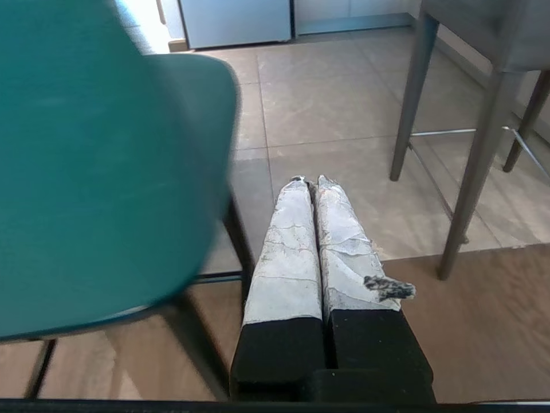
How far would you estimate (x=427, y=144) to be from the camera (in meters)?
1.444

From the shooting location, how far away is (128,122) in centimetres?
18.5

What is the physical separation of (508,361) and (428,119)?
42.09 inches

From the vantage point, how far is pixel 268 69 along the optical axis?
2059 millimetres

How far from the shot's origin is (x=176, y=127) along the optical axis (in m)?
0.222

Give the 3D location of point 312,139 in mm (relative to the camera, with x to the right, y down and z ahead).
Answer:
(153, -271, 1513)

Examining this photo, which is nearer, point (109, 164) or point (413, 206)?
point (109, 164)

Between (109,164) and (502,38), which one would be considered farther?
(502,38)

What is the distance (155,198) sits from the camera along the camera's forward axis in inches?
8.94

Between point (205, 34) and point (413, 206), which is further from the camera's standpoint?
point (205, 34)

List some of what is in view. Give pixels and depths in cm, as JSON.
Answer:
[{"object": "teal stool", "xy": [53, 160], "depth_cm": 17.6}]

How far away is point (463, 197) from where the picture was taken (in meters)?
0.802

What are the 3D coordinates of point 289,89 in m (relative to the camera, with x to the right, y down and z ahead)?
(0.071, -0.585, 1.865)

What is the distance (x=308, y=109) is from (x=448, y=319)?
3.663ft

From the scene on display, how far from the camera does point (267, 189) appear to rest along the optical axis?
129.7 centimetres

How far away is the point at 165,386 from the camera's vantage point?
81.8 cm

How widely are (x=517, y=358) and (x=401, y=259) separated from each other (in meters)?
0.346

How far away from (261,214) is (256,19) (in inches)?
61.33
